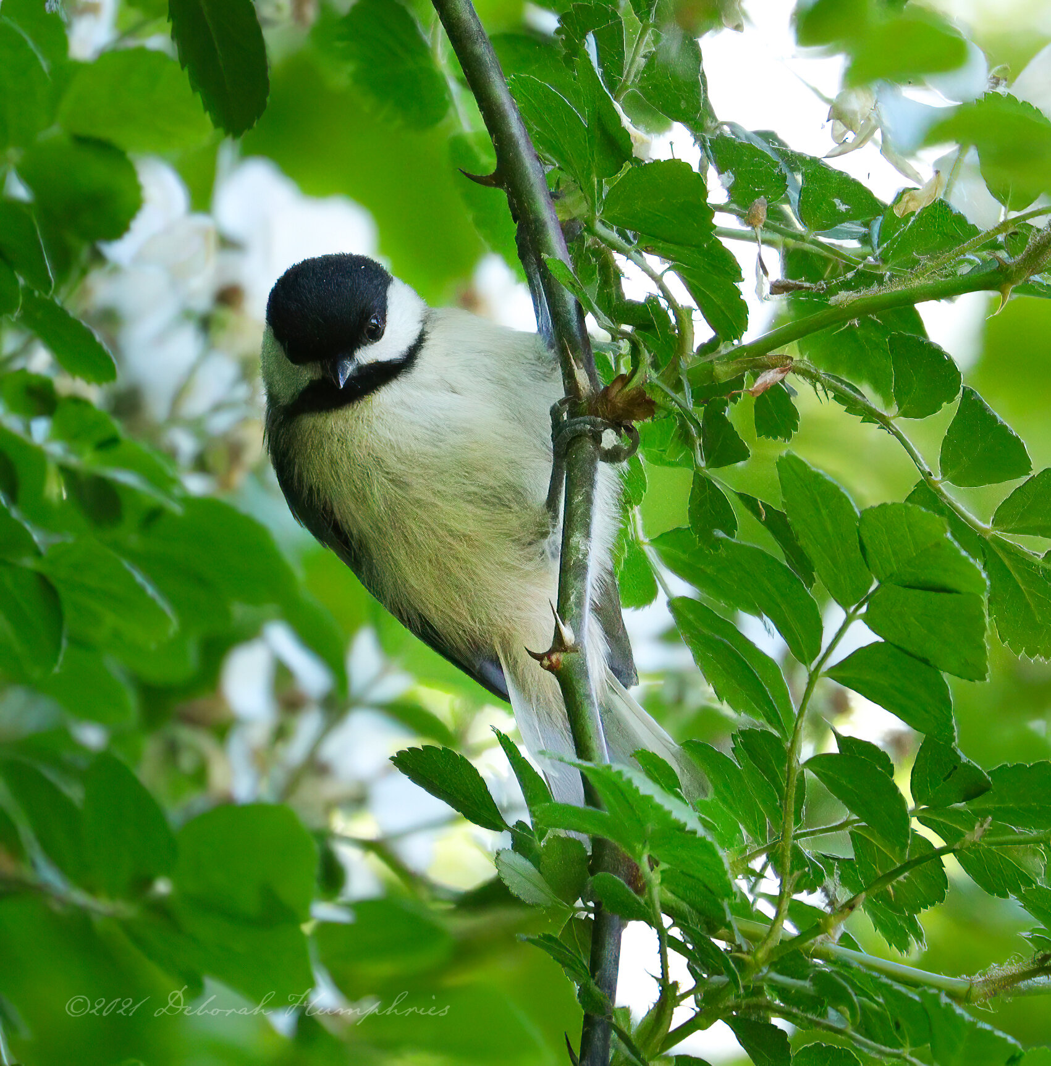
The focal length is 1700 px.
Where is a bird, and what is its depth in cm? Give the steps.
Location: (445, 488)
Edge pixels: (299, 262), (624, 761)
Span in pixels = sqrt((624 - 299)^2 + (761 - 262)^2) = 596 px
Actual span: about 9.4 cm
Distance = focal length * actual span / span in pixels = 1700 * 9.4 / 596 = 26.8 cm
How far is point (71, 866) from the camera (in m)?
0.229
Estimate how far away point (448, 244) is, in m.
0.288
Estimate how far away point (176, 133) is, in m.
0.239
